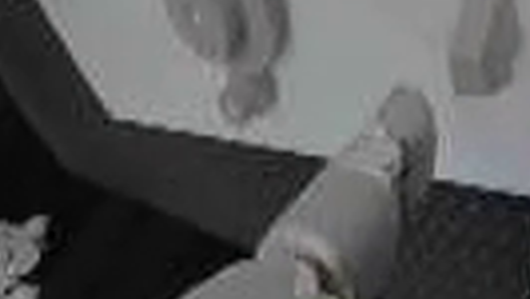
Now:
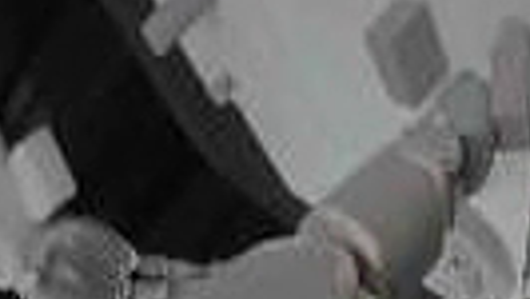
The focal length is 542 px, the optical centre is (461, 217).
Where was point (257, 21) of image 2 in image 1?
out of view
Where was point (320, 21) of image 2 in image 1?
out of view
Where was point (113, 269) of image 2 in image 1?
out of view
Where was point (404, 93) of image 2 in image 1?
out of view
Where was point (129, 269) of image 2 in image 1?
out of view
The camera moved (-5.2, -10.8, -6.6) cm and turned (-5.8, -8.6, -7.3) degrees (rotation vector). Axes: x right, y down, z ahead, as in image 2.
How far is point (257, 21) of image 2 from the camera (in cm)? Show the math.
In image 1: out of view, so can't triangulate
Depth ≈ 24.7 cm
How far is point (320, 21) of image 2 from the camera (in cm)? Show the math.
In image 1: out of view, so can't triangulate
Depth ≈ 20.9 cm
